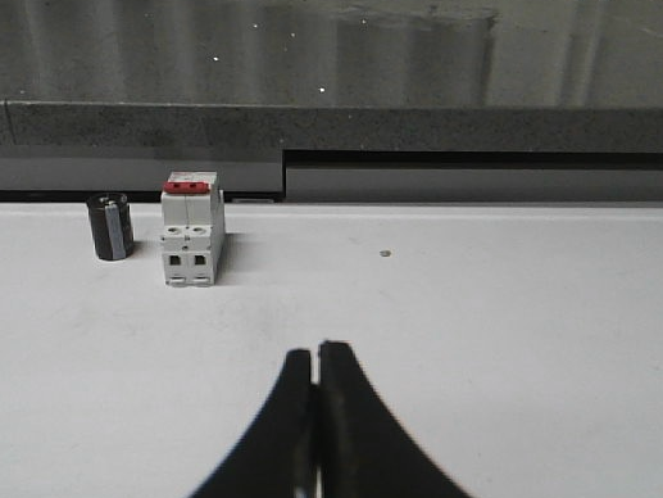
Comparing pixel (131, 177) and pixel (485, 338), the more distant object is pixel (131, 177).
The direct distance between pixel (67, 302) and pixel (142, 342) works out to 3.0 inches.
The camera sees pixel (640, 167) at a depth of 22.5 inches.
Checking pixel (426, 308) against pixel (350, 388), the farther from the camera turns out to be pixel (426, 308).
Pixel (67, 302) lies at roughly 17.3 inches from the camera.
